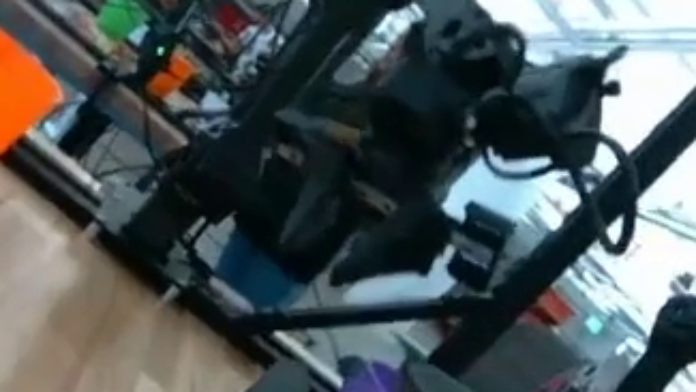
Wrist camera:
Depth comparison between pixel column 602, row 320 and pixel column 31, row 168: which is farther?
pixel column 602, row 320

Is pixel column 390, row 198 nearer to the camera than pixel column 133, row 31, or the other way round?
pixel column 390, row 198

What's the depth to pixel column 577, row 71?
48.0 centimetres

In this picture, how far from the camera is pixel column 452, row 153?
46.2 centimetres

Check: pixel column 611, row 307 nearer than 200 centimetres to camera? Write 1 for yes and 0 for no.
0

